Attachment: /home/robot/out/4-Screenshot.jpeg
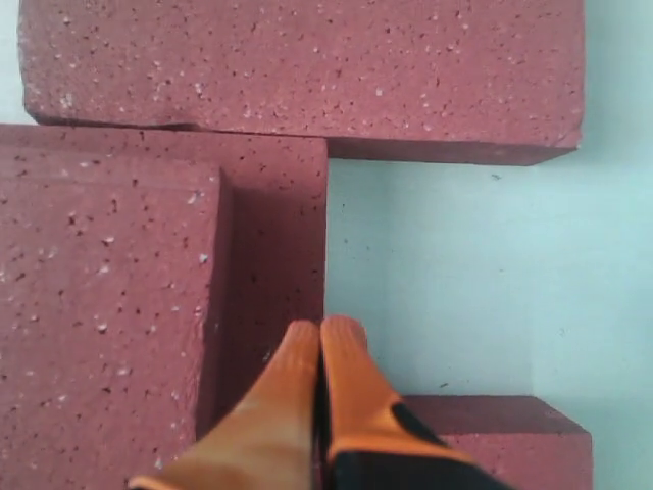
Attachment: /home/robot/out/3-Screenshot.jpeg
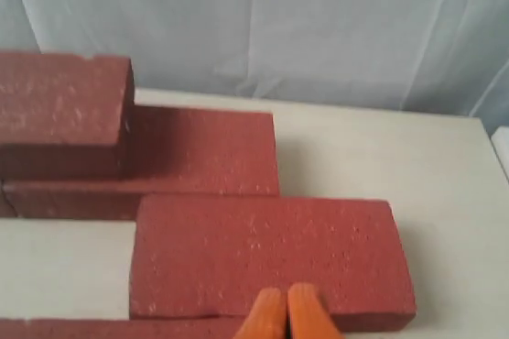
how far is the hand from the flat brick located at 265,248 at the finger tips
~26.7 cm
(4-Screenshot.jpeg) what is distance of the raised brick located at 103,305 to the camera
~14.6 cm
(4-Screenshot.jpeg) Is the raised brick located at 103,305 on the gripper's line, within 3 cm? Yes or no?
no
